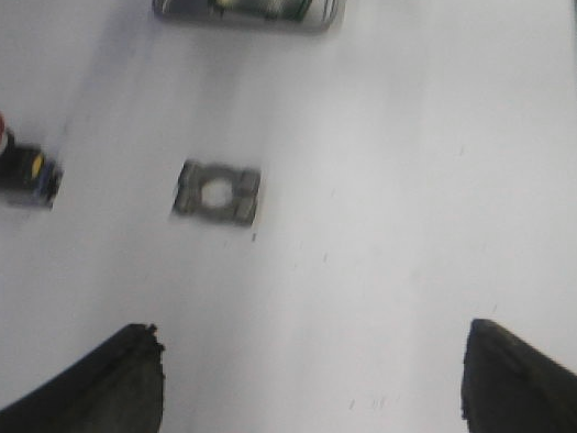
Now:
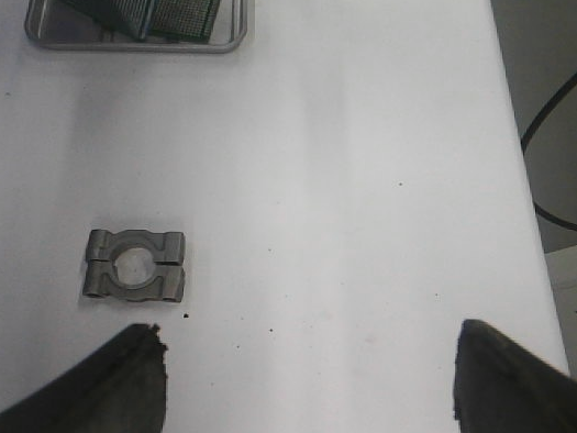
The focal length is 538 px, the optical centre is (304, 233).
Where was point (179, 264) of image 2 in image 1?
[252, 196]
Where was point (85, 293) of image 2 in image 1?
[175, 210]
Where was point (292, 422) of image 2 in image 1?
[332, 335]
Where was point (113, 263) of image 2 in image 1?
[200, 189]
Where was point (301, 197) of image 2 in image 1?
[364, 154]
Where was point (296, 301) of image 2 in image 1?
[348, 238]
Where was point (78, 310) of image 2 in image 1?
[168, 223]
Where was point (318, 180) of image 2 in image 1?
[380, 142]
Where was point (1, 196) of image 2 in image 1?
[119, 131]
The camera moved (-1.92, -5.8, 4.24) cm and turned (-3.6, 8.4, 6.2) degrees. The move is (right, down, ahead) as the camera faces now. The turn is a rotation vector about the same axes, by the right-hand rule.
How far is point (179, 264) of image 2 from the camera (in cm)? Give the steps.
In image 1: (252, 196)
Lens distortion: small
Corrected for the turn = (252, 196) rotated by (3.6, -8.4, -6.2) degrees = (164, 171)
Shift in y = 171 − 264 = -93 px
Pixels from centre = 171 − 233 = -62 px
Depth = (focal length × move down − pixels from centre × move ahead) ÷ shift = (538 × (-5.8) − (-62) × 4.24) ÷ (-93) = (-3120.4 − (-262.88)) ÷ (-93) = -2857.52 ÷ (-93) = 30.7 cm
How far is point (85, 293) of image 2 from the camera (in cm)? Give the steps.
In image 1: (175, 210)
Lens distortion: small
Corrected for the turn = (175, 210) rotated by (3.6, -8.4, -6.2) degrees = (84, 193)
Shift in y = 193 − 293 = -100 px
Pixels from centre = 193 − 233 = -40 px
Depth = (focal length × move down − pixels from centre × move ahead) ÷ shift = (538 × (-5.8) − (-40) × 4.24) ÷ (-100) = (-3120.4 − (-169.6)) ÷ (-100) = -2950.8 ÷ (-100) = 29.5 cm
